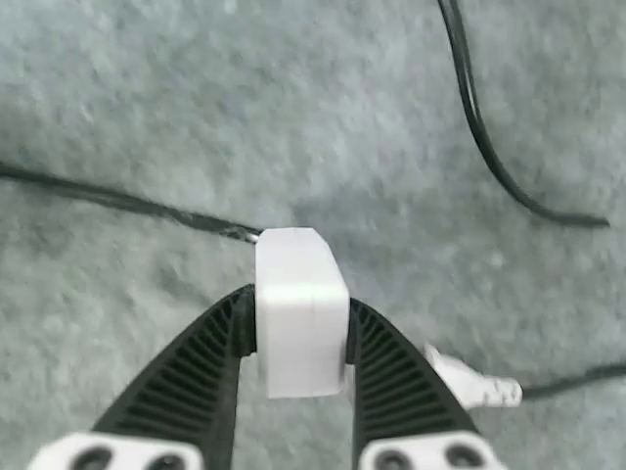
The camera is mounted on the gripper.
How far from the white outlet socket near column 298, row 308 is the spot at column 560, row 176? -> 12.3cm
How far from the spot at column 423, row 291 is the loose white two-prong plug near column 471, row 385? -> 4.1cm
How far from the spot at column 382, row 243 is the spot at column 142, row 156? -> 9.3cm
